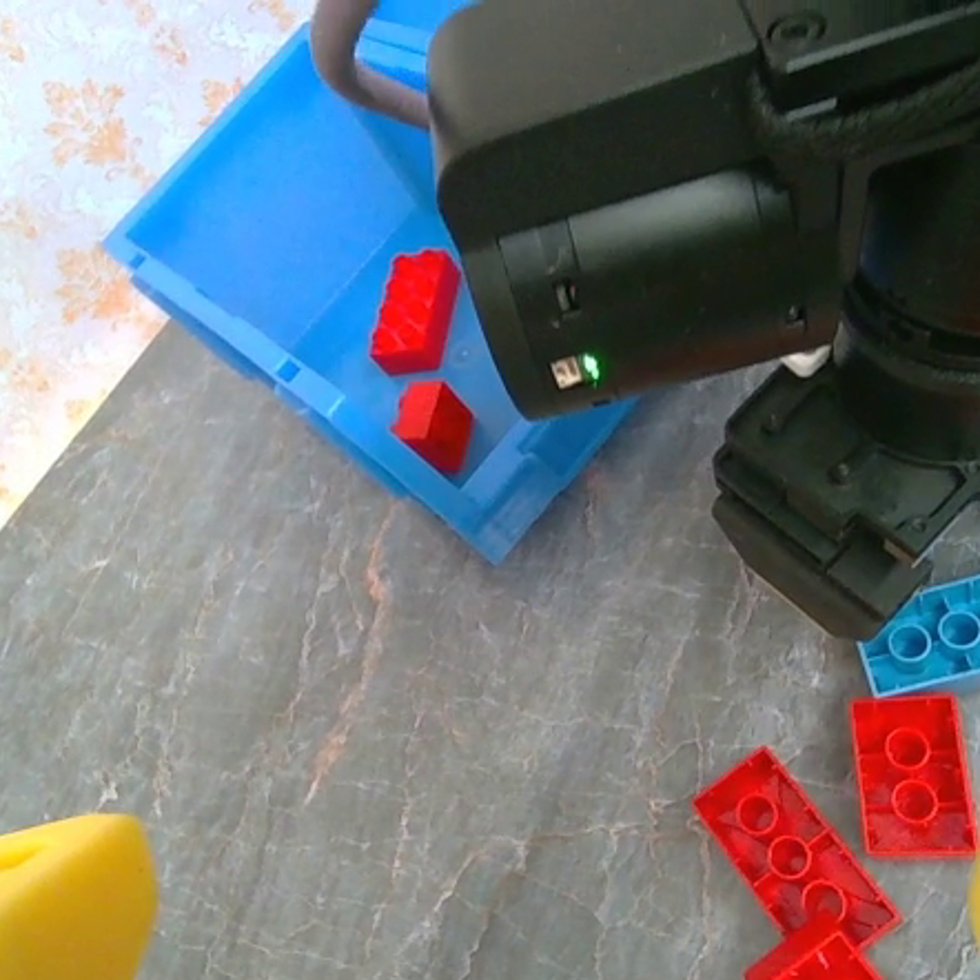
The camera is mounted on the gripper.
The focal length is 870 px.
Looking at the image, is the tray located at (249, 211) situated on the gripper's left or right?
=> left
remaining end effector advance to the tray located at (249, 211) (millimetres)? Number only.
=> 400
